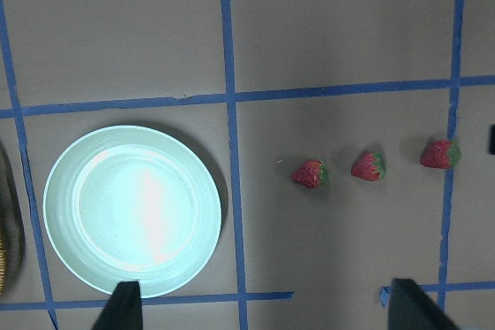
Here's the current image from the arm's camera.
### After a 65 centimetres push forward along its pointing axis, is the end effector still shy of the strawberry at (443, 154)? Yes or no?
No.

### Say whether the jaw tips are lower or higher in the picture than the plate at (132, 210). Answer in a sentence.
In the picture, the jaw tips appear lower than the plate at (132, 210).

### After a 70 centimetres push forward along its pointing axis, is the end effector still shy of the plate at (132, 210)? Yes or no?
No.

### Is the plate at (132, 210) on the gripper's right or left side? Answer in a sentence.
In this image, the plate at (132, 210) sits on the gripper's left.

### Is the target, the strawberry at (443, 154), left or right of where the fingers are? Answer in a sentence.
From the hand's current position, the strawberry at (443, 154) is to the right.

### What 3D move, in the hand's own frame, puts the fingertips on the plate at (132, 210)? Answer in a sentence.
The gripper should go 13.5 centimetres left, 4.8 centimetres down and 30.6 centimetres forward.

